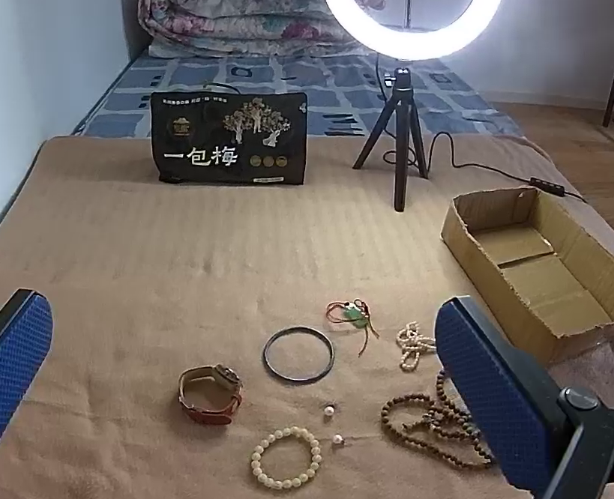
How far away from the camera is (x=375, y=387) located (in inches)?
17.32

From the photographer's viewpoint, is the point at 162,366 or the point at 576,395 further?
the point at 162,366

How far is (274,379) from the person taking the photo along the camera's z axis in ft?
1.444

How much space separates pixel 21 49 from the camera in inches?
23.61

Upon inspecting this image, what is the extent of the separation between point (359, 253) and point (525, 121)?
1664 millimetres

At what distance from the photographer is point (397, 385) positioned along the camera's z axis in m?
0.443

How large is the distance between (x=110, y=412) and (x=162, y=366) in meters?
0.073

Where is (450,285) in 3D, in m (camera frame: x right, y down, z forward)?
(0.179, 0.048, 0.558)

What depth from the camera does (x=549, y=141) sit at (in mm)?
1712

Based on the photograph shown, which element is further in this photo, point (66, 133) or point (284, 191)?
point (66, 133)

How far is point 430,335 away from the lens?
0.493 meters

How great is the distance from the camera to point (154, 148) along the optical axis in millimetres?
663

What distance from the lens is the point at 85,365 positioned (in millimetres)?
421

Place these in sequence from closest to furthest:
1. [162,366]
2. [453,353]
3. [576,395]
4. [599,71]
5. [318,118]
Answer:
1. [576,395]
2. [453,353]
3. [162,366]
4. [318,118]
5. [599,71]

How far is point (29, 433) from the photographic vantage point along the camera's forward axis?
0.348m

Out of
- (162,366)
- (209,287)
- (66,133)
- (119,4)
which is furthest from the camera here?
(119,4)

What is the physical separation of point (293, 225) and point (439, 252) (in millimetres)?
203

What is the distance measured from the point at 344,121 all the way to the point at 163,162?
0.435m

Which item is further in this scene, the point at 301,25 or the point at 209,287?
the point at 301,25

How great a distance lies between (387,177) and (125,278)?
45.0 cm

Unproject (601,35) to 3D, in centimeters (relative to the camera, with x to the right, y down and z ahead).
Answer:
(156.8, -98.1, 183.5)

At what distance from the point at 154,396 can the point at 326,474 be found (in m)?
0.174

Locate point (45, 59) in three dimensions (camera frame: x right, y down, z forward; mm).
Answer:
(-473, -335, 690)
